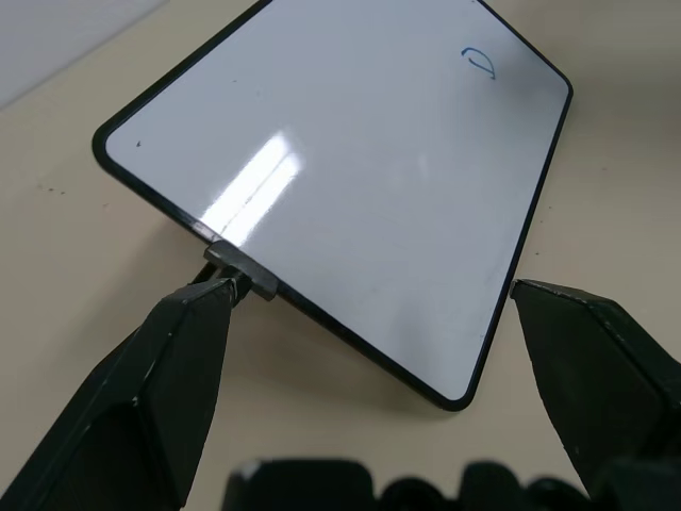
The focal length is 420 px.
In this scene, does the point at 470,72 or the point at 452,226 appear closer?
the point at 452,226

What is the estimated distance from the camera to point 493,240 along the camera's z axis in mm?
235

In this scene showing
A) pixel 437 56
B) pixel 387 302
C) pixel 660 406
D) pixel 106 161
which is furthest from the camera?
pixel 437 56

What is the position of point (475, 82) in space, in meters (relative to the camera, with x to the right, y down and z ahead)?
(0.090, -0.117, 0.276)

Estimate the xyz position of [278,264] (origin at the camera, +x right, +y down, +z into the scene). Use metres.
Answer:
(-0.026, 0.003, 0.177)

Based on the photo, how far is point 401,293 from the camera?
0.653 ft

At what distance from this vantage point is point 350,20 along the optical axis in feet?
0.798

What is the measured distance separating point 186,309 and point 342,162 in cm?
14.8

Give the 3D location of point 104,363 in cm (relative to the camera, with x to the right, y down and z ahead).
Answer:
(-3.6, 1.6, 6.3)

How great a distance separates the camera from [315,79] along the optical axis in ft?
0.714

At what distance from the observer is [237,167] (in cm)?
18.4

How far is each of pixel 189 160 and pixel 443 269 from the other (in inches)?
5.16

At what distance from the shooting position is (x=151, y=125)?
0.567ft

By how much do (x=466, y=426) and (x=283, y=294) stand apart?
105 millimetres

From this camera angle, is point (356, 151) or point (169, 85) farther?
point (356, 151)

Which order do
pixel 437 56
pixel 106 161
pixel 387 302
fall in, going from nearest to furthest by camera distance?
pixel 106 161 < pixel 387 302 < pixel 437 56

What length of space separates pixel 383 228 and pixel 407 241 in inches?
0.56

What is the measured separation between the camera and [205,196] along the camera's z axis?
173 mm

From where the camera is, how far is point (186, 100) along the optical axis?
18.3 cm

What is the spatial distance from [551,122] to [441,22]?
0.106m

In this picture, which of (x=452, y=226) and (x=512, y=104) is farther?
(x=512, y=104)

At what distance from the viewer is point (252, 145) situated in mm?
190

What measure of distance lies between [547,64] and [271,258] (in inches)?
11.25
